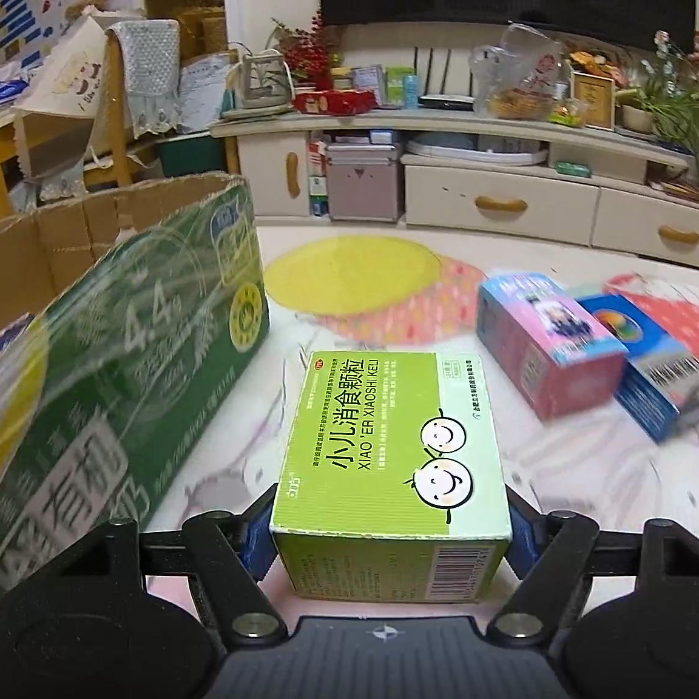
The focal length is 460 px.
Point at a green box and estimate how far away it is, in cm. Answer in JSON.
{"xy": [393, 449], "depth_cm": 12.4}
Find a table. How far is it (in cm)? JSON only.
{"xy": [687, 474], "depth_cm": 17.6}
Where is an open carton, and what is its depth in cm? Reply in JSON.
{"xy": [111, 376], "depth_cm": 13.3}
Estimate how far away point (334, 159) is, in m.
1.086
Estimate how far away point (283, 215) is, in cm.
125.3
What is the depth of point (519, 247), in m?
0.360
